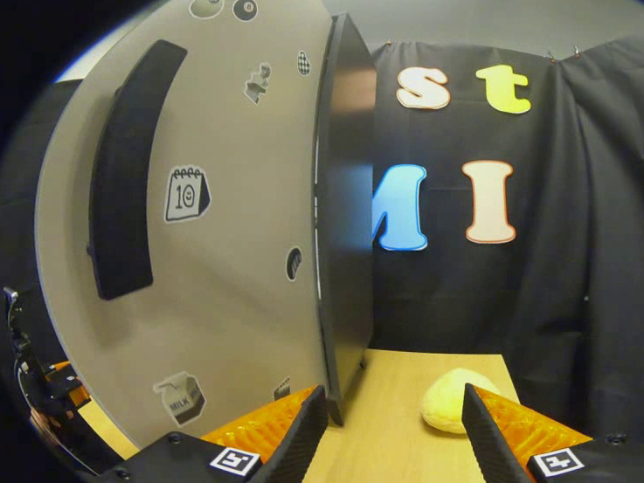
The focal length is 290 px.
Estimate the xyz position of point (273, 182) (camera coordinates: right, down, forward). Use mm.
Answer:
(-52, -67, 275)

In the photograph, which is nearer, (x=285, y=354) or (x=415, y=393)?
(x=285, y=354)

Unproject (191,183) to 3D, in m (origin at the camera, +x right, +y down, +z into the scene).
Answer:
(-0.096, -0.048, 0.183)

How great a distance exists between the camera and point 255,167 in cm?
24.7

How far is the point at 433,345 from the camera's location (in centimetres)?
74.1

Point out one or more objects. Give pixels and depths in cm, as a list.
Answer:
- open cabinet door (220,243): 21.6 cm

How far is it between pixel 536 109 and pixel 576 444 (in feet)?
3.390

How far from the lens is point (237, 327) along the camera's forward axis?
0.752 feet

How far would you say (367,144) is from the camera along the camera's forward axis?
0.558m

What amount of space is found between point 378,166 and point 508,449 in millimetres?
818

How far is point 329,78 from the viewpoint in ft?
1.083

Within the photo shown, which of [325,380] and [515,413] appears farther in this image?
[325,380]

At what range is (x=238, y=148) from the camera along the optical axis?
0.732 feet

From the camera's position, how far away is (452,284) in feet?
2.368

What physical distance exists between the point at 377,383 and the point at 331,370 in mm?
264

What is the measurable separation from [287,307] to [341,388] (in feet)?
0.701

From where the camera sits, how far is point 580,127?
0.526 m

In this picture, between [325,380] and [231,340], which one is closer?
[231,340]
